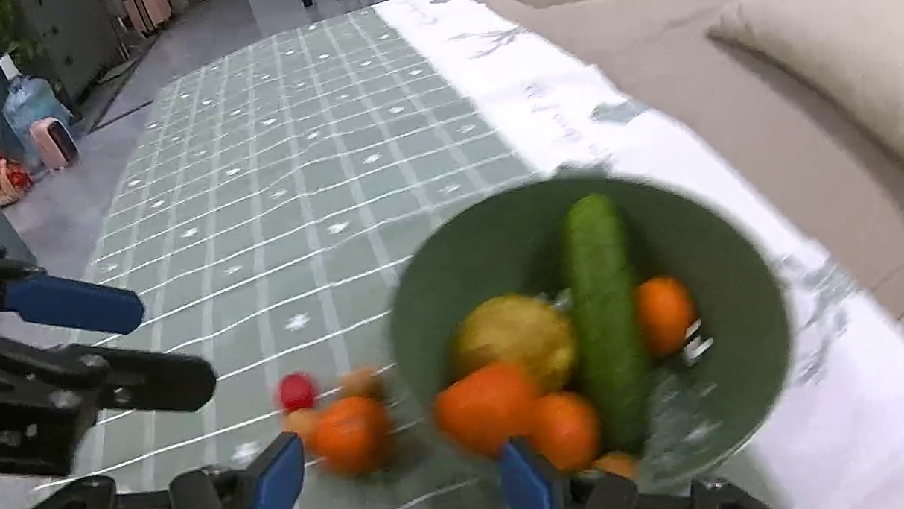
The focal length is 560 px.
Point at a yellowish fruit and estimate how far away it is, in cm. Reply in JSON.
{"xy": [522, 331], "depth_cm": 26.6}
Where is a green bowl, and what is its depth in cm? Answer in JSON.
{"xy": [501, 247], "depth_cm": 32.5}
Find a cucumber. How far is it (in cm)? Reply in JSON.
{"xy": [613, 358], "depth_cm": 26.0}
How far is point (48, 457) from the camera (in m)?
0.114
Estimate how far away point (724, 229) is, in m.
0.259
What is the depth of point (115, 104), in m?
2.536
